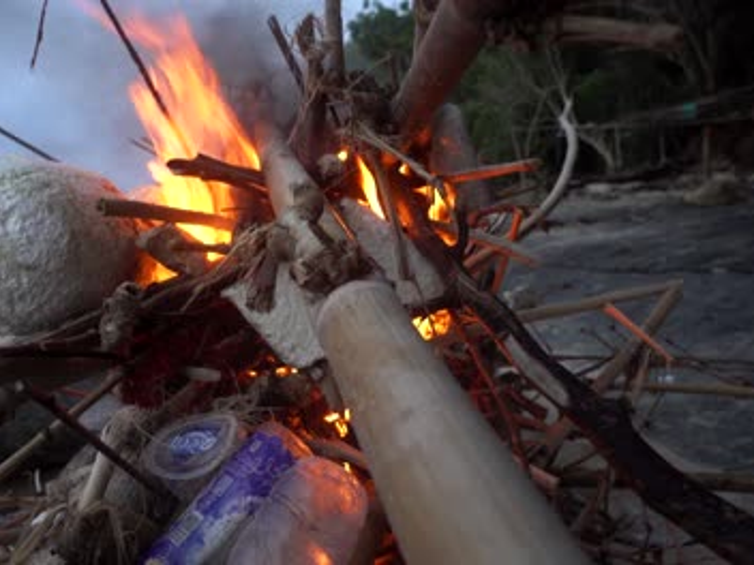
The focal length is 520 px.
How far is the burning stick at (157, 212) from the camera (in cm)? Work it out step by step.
Edges: (97, 205), (233, 221)
Actual size ≈ 10.5 cm
Size in pixels = √((233 − 97)² + (221 − 205)²) = 137 px
Distance = focal length × actual size ÷ size in pixels = 520 × 10.5 ÷ 137 = 39.9 cm
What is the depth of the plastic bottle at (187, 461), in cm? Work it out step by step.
Edges: (233, 412), (164, 484)
Actual size ≈ 7.2 cm
Size in pixels = √((233 − 164)² + (484 − 412)²) = 100 px
Distance = focal length × actual size ÷ size in pixels = 520 × 7.2 ÷ 100 = 37.4 cm
